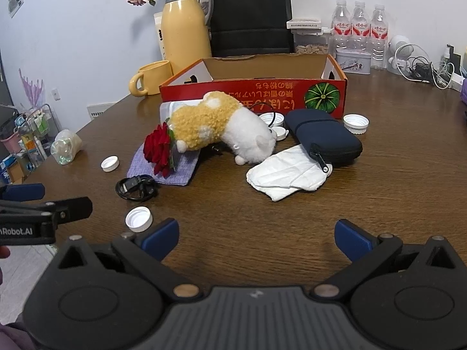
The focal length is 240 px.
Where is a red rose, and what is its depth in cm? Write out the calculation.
Position in the image: (156, 150)
Opposite edges: (156, 128), (158, 172)
Size in the image = √((158 − 156)² + (172 − 128)²) = 44 px
Physical size ≈ 5.2 cm
Depth = focal length × physical size / size in the image = 240 × 5.2 / 44 = 28.4 cm
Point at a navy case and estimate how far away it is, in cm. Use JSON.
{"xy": [324, 137], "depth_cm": 27.3}
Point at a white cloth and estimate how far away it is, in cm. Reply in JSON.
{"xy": [290, 170], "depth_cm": 26.7}
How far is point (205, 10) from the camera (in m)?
0.64
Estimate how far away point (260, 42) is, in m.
0.66
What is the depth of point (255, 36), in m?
0.66
